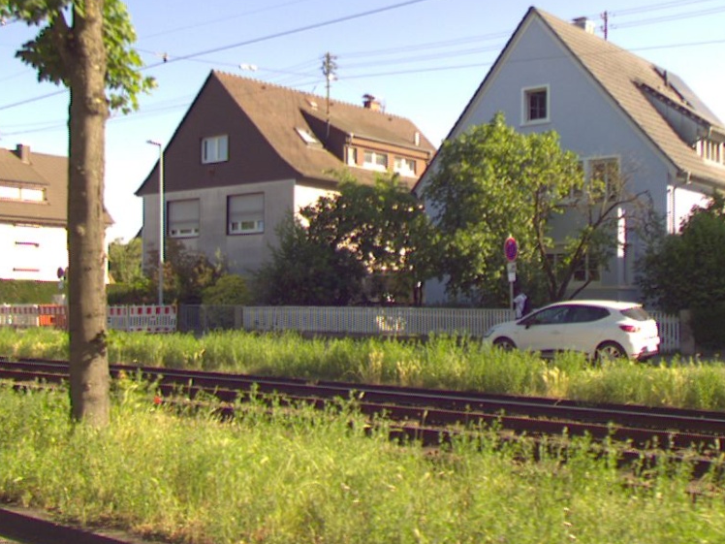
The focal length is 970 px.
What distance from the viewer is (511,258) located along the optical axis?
81.0ft

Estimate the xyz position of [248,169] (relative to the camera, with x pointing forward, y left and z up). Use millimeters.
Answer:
(42016, 4991, 4364)

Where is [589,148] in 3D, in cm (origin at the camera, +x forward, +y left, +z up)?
(3228, -746, 394)

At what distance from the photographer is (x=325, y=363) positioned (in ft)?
56.6

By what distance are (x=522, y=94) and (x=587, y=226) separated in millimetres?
5701

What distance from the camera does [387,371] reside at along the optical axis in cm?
1605

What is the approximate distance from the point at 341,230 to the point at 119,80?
1072 inches

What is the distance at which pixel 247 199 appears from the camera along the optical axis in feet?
138

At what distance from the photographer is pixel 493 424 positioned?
11447 millimetres

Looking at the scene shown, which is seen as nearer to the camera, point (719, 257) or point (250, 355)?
point (250, 355)

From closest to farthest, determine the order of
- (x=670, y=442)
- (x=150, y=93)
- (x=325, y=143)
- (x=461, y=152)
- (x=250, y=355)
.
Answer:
(x=150, y=93), (x=670, y=442), (x=250, y=355), (x=461, y=152), (x=325, y=143)

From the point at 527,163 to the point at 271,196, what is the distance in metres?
14.6

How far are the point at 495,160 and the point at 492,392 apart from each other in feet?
51.2

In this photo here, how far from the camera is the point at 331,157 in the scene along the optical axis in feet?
146

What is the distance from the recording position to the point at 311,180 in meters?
40.5

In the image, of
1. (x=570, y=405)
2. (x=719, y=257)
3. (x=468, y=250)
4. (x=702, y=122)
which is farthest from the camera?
(x=702, y=122)

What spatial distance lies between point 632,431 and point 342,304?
27.5 metres

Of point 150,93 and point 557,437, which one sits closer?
point 150,93

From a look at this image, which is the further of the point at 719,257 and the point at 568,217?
the point at 568,217

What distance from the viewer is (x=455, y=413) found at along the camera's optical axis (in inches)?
465

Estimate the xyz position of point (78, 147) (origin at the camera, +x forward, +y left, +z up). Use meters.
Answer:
(7.85, 2.35, 0.99)

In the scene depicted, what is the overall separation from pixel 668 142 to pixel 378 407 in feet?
71.4

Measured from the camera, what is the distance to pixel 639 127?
31209mm
